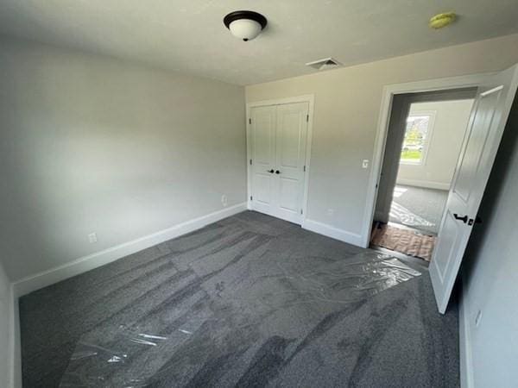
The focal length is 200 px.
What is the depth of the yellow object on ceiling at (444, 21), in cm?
142.6
